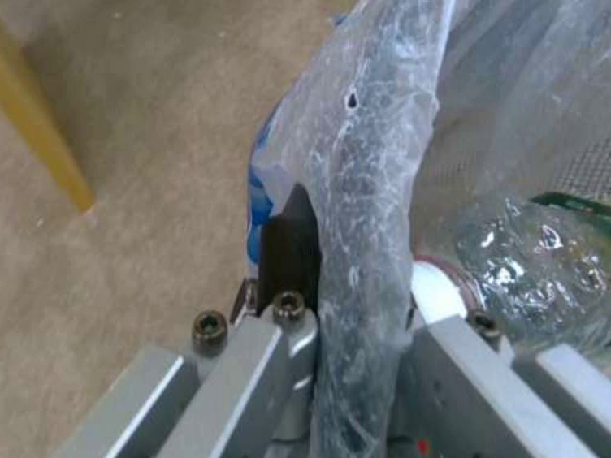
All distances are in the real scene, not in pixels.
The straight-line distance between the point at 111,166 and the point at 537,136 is 23 in.
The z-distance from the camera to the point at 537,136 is 8 in.
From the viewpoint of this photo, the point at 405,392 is 4 in away.
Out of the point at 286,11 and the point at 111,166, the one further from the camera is the point at 286,11.
